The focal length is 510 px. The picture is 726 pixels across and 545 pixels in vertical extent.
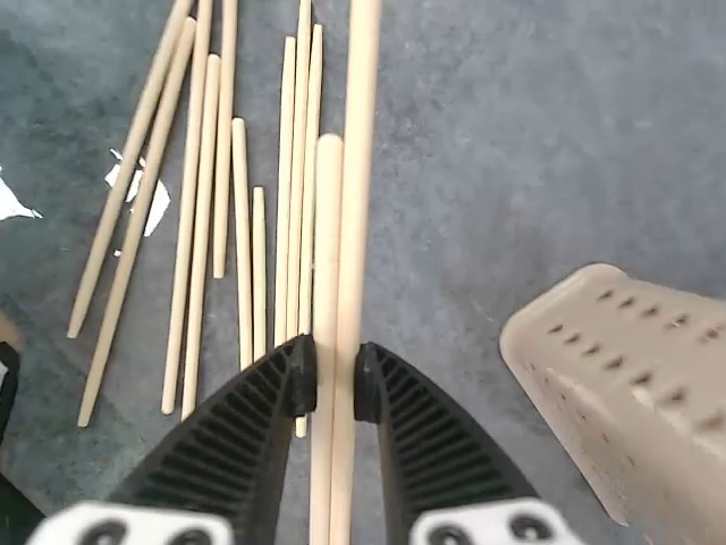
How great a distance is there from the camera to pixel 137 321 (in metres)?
0.24

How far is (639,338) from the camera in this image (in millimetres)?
186

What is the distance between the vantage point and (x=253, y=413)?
4.03 inches

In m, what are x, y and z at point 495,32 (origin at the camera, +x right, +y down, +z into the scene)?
(0.055, -0.108, 0.230)

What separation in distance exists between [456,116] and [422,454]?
0.18 m

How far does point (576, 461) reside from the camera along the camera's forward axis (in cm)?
26.6

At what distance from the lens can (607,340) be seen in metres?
0.20

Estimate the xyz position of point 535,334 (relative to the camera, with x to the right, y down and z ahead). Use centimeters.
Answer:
(7.6, 2.9, 23.8)

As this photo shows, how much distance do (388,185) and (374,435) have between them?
125mm

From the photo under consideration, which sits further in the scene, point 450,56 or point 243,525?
point 450,56

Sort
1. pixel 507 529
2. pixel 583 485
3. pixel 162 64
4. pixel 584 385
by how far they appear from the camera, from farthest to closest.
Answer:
1. pixel 583 485
2. pixel 162 64
3. pixel 584 385
4. pixel 507 529

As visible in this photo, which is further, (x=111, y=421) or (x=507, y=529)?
(x=111, y=421)

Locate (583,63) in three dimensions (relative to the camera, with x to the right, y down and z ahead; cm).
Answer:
(9.6, -9.6, 23.5)

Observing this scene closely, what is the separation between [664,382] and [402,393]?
96mm

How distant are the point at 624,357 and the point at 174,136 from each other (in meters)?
0.20

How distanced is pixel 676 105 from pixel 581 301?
0.10m

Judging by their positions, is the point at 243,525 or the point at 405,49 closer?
the point at 243,525

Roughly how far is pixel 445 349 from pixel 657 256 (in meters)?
0.11

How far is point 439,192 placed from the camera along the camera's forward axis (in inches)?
9.52

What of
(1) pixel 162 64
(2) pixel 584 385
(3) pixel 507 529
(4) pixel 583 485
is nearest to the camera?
(3) pixel 507 529

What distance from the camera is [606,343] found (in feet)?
0.64

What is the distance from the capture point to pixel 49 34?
0.718 feet

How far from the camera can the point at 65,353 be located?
0.24m
